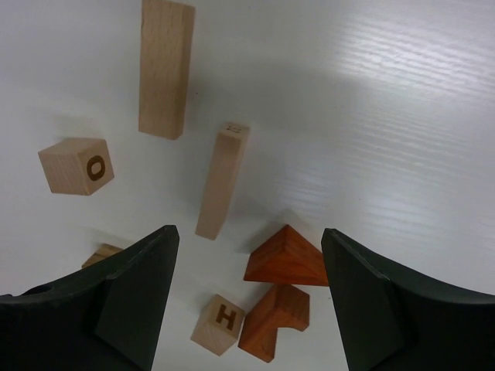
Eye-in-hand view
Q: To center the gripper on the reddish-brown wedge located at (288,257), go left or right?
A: right
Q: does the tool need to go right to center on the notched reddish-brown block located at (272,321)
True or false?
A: true
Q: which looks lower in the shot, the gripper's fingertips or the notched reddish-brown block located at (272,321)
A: the notched reddish-brown block located at (272,321)
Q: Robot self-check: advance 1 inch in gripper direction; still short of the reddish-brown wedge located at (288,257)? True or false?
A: false
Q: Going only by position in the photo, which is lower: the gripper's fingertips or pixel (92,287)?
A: pixel (92,287)
